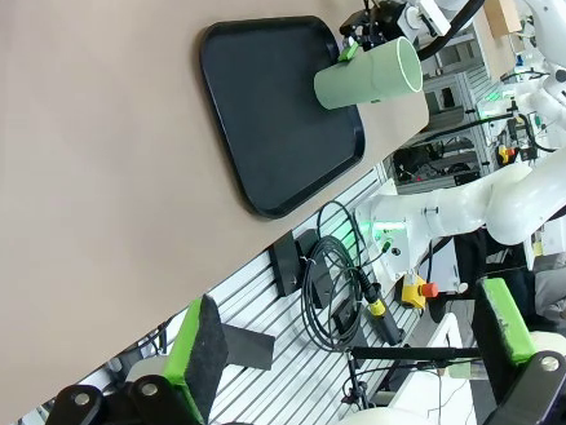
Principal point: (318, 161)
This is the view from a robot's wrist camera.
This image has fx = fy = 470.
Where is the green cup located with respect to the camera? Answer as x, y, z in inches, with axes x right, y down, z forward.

4.1, -5.1, 26.7

